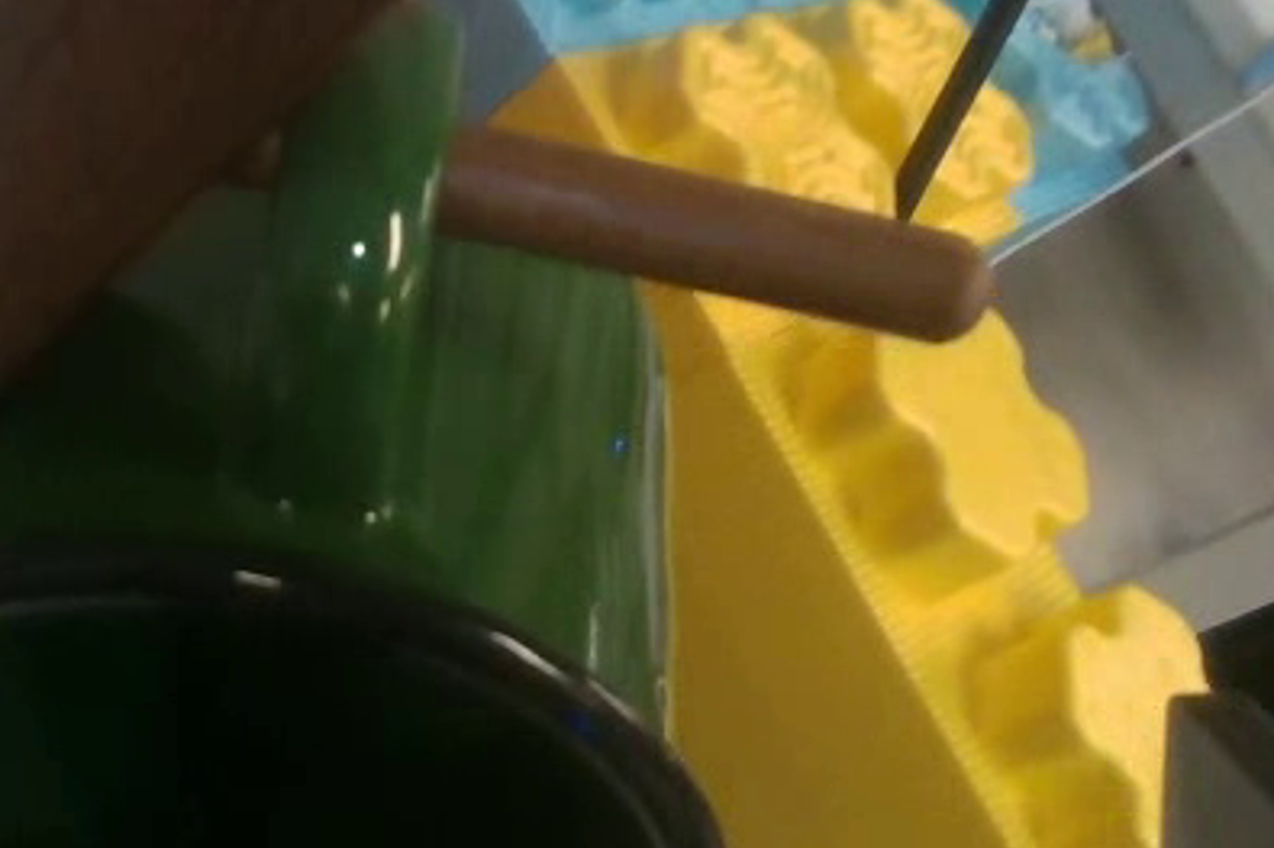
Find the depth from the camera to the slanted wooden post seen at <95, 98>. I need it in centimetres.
Somewhere near 15 centimetres.
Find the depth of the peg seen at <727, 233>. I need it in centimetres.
Somewhere near 16 centimetres.
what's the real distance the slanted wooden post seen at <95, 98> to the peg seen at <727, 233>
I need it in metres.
I'd say 0.05 metres.
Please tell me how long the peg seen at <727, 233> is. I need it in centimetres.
About 5 centimetres, I think.
